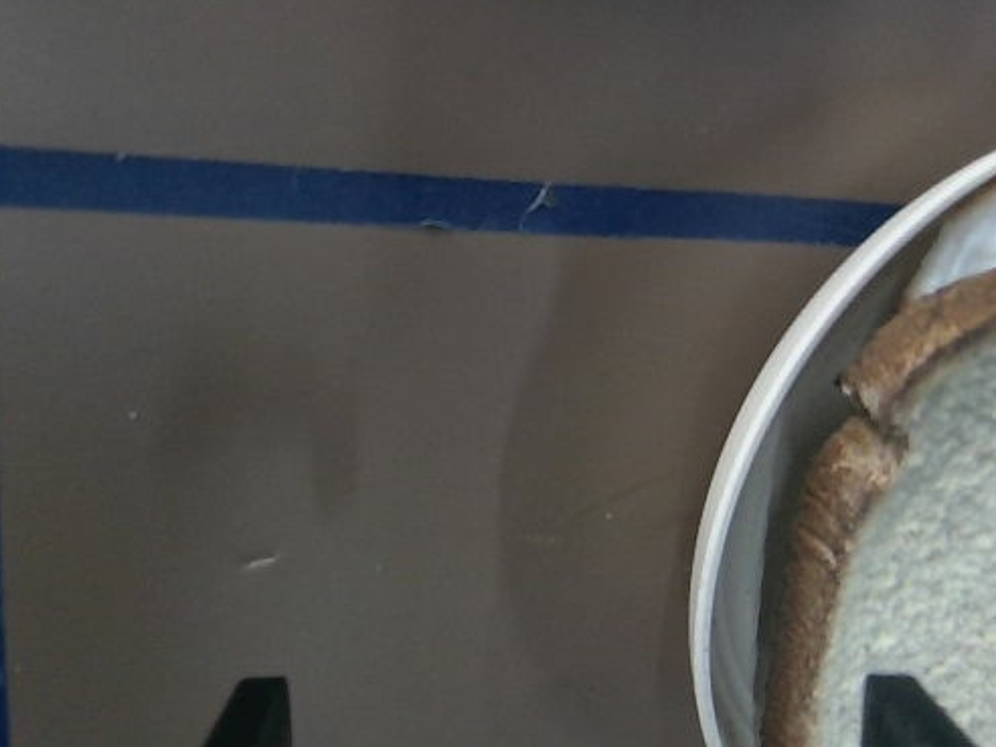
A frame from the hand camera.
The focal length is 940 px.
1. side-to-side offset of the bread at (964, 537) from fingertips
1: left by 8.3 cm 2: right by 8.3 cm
2
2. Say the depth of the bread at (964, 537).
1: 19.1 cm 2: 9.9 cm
1
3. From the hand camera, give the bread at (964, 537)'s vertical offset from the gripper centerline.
up by 1.9 cm
